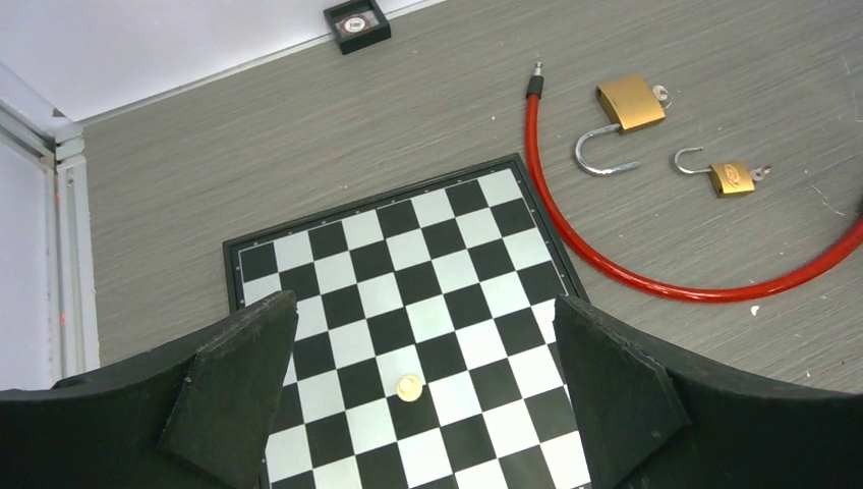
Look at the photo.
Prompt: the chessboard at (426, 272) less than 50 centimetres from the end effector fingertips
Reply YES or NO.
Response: YES

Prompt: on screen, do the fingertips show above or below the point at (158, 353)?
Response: above

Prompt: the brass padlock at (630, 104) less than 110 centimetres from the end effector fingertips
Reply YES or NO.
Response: YES

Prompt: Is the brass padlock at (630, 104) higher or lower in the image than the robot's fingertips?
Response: higher

